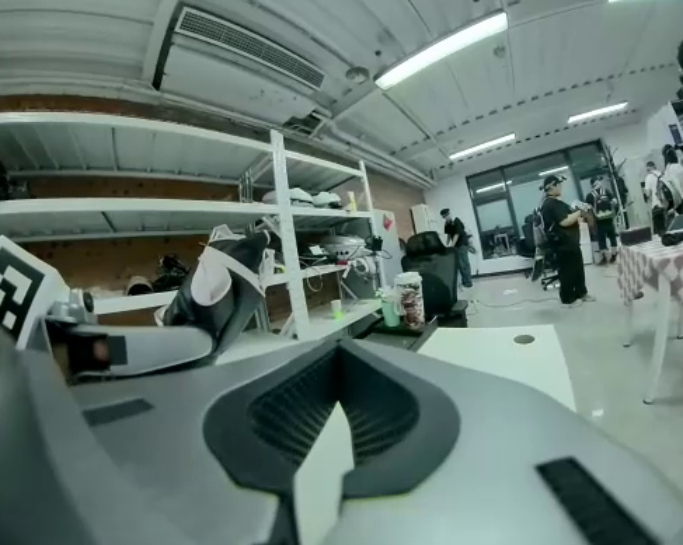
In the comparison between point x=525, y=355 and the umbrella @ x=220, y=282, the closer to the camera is the umbrella @ x=220, y=282.
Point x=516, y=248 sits 3.9 meters from the camera.
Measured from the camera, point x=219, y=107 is 1.4 meters away.
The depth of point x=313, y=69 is 1.3 meters.
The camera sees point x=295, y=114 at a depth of 1.7 meters.
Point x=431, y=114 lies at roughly 2.4 meters from the camera.
